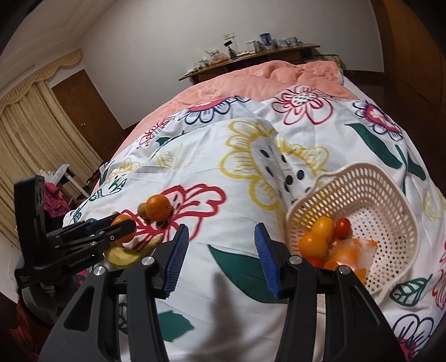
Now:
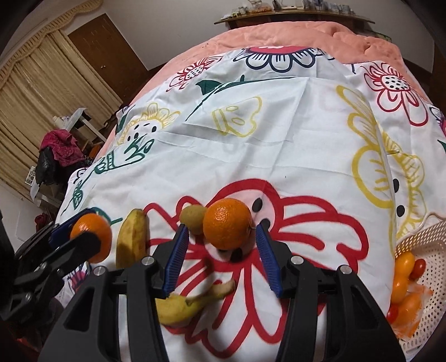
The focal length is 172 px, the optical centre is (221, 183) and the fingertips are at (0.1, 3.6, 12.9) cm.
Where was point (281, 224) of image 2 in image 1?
[184, 201]
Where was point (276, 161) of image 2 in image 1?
[184, 174]
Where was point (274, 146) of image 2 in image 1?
[185, 167]
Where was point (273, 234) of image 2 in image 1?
[180, 207]
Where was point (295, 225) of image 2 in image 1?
[189, 199]
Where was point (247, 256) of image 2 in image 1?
[169, 223]
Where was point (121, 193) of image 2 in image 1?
[107, 208]
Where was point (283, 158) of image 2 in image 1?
[187, 172]
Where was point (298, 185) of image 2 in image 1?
[192, 181]
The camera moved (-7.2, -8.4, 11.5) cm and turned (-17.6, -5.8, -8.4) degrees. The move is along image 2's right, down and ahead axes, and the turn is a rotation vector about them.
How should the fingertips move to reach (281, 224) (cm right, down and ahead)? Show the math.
Match in image 1: (184, 201)
Lens distortion: small
Corrected for the turn = (184, 201) rotated by (17.6, 5.8, 8.4) degrees = (203, 144)
Parallax in y = 144 - 224 = -80 px
Pixels from centre = 144 - 183 = -39 px
Depth = (focal length × move down - pixels from centre × move ahead) / parallax = (172 × (-8.4) - (-39) × 11.5) / (-80) = (-1444.8 - (-448.5)) / (-80) = -996.3 / (-80) = 12.5 cm
Right of the camera ≈ 4.6 cm
Down from the camera ≈ 3.1 cm
From the fingertips = (right, down, depth) - fingertips = (4.6, 3.1, 12.5) - (0.1, 3.6, 12.9) = (4.5, -0.5, -0.4) cm
Between the fingers? maybe
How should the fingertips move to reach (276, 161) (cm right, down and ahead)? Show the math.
Match in image 1: (184, 174)
Lens distortion: small
Corrected for the turn = (184, 174) rotated by (17.6, 5.8, 8.4) degrees = (206, 115)
Parallax in x = 206 - 276 = -70 px
Pixels from centre = 206 - 221 = -15 px
Depth = (focal length × move right - pixels from centre × move ahead) / parallax = (172 × (-7.2) - (-15) × 11.5) / (-70) = (-1238.4 - (-172.5)) / (-70) = -1065.9 / (-70) = 15.2 cm
Right of the camera ≈ 5.1 cm
Down from the camera ≈ -2.1 cm
From the fingertips = (right, down, depth) - fingertips = (5.1, -2.1, 15.2) - (0.1, 3.6, 12.9) = (5.0, -5.7, 2.3) cm
Between the fingers? no
